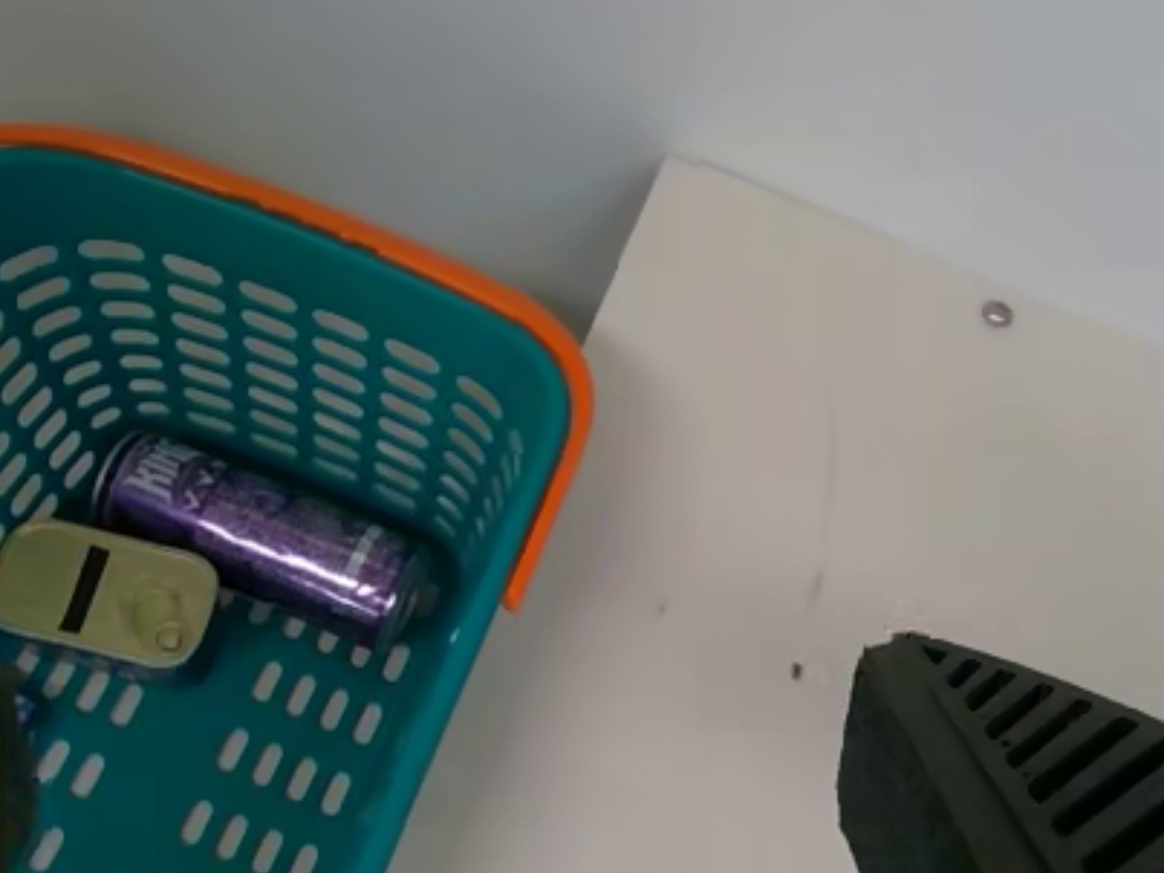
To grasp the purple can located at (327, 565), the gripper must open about 5.2 centimetres.
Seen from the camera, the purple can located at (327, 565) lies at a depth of 52.0 centimetres.
